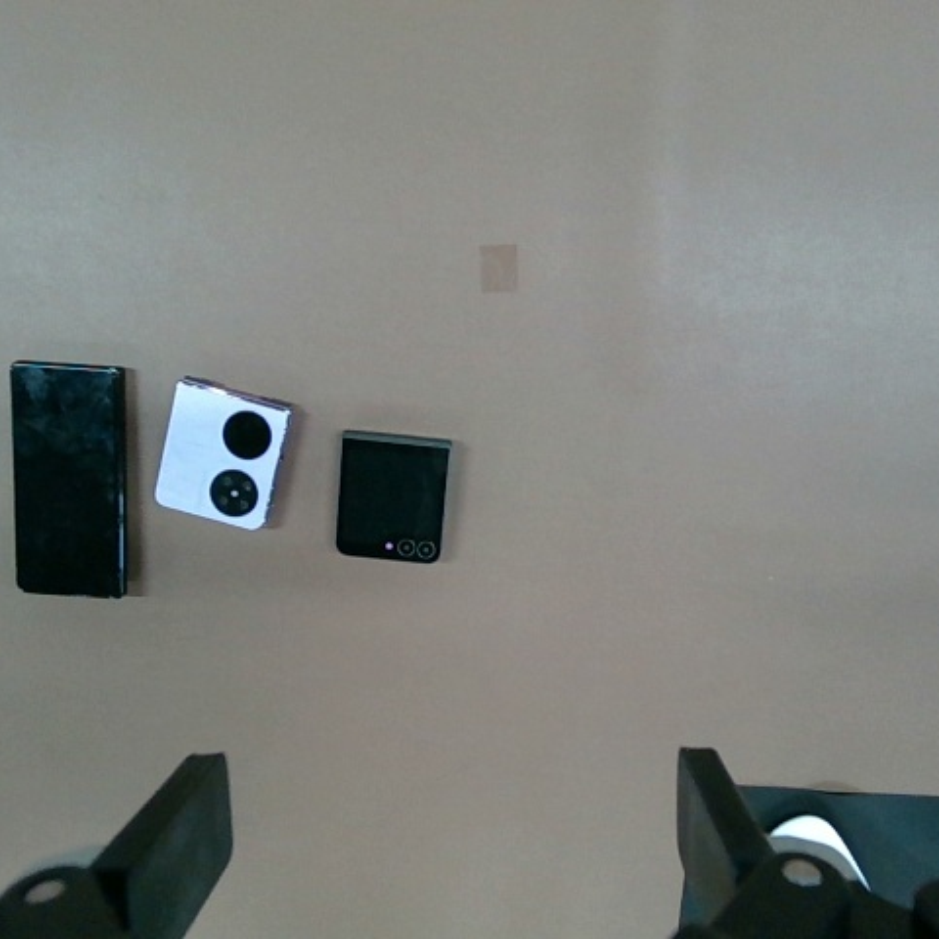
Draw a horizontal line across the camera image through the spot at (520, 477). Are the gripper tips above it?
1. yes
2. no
2
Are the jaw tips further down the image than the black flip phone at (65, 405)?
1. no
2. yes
2
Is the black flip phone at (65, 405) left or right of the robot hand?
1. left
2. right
1
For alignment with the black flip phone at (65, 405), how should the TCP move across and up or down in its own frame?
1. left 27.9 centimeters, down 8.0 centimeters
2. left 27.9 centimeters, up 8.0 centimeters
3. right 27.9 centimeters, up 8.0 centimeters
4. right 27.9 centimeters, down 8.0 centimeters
2
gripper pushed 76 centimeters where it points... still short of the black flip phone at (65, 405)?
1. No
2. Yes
1
